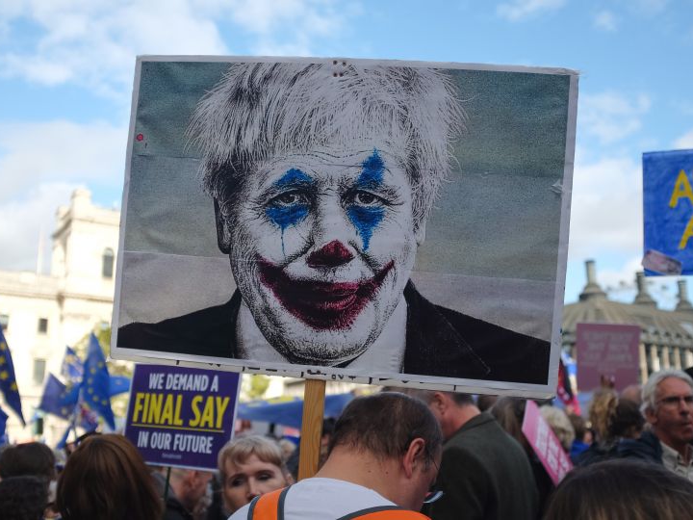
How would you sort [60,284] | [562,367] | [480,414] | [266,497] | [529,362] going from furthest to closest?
1. [60,284]
2. [562,367]
3. [480,414]
4. [529,362]
5. [266,497]

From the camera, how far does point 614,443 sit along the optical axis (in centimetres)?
420

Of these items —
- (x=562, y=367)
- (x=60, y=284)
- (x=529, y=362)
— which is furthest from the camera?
(x=60, y=284)

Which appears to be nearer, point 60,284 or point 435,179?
point 435,179

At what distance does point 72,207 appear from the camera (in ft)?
209

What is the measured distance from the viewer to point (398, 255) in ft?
10.5

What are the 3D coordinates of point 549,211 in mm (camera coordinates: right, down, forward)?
(805, -193, 3137)

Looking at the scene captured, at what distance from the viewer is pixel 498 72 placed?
10.7ft

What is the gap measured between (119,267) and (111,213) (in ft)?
211

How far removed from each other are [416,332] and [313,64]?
1227mm

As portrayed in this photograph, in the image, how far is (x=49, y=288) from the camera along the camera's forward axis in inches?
2420

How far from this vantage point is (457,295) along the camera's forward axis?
316 centimetres

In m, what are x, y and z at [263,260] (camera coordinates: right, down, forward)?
(-0.35, 0.00, 3.32)

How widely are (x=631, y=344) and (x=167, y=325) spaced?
9.85m

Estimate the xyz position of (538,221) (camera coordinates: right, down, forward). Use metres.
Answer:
(0.76, -0.15, 3.14)

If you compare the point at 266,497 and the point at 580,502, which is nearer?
the point at 580,502

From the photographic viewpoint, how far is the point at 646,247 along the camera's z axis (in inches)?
156

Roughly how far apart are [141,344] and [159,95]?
1.11m

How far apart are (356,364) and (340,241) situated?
505mm

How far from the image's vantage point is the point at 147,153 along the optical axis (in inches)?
139

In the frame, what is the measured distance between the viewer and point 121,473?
2.95 metres

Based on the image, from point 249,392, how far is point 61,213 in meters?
30.6

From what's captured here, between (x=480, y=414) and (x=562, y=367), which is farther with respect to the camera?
(x=562, y=367)
